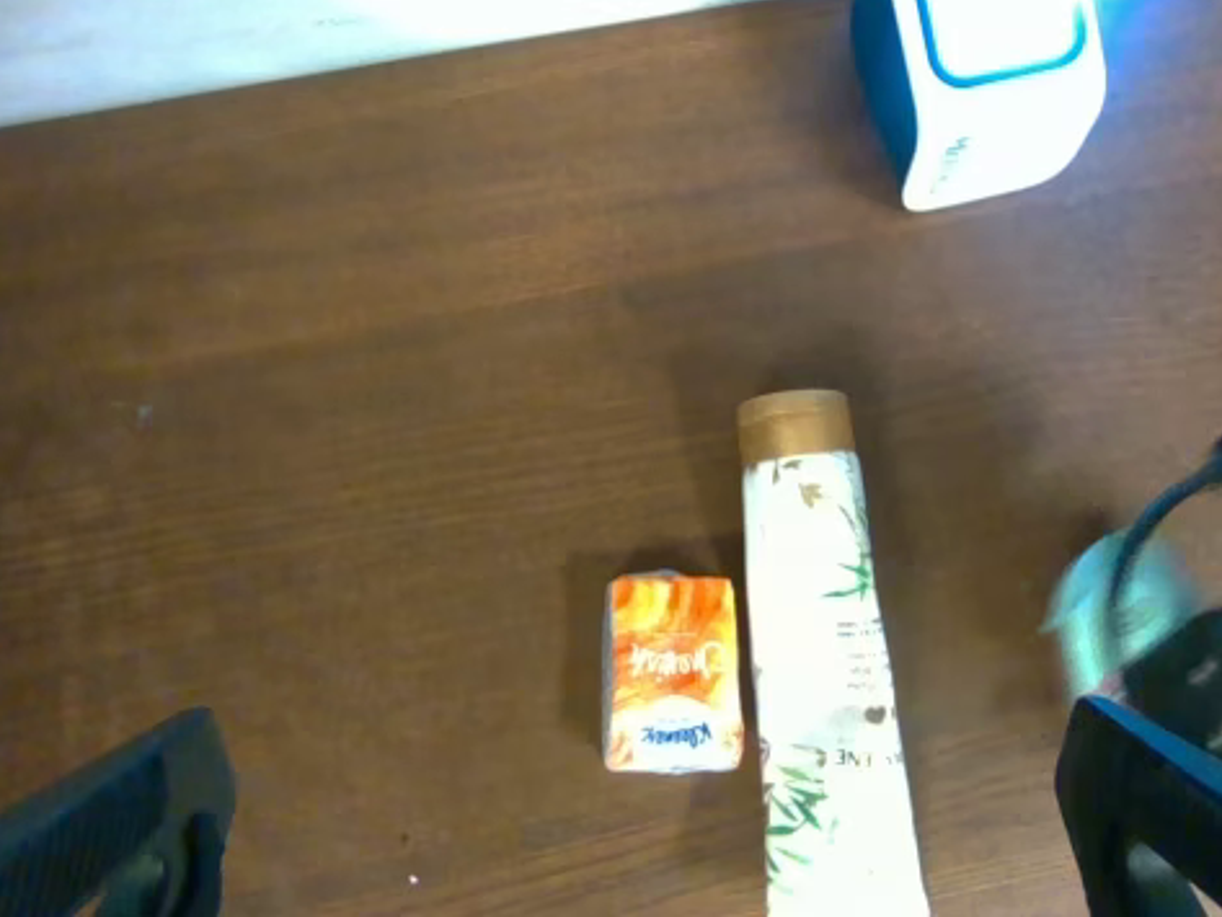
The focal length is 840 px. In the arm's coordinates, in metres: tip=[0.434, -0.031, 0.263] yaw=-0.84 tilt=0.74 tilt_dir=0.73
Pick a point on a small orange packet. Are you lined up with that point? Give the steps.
Small orange packet: at (675, 727)
Going straight down, the gripper lands at: (648, 717)
Offset right in the image ~ 0.011 m
Offset up in the image ~ -0.004 m
Image right, in the arm's axes = (cos(yaw), sin(yaw)) = (cos(-0.84), sin(-0.84)) = (0.667, -0.745)
Image up, in the arm's axes = (-sin(yaw), cos(yaw)) = (0.745, 0.667)
Move = offset right * image right + offset up * image up = 0.011 * (0.667, -0.745) + (-0.004) * (0.745, 0.667) = (0.004, -0.011) m
Goal = tip + move = (0.434, -0.031) + (0.004, -0.011) = (0.438, -0.042) m
Length of the move = sqrt(0.004**2 + (-0.011)**2) = 0.012 m
Lined up (within 0.02 m)? 0.012 < 0.02, so yes
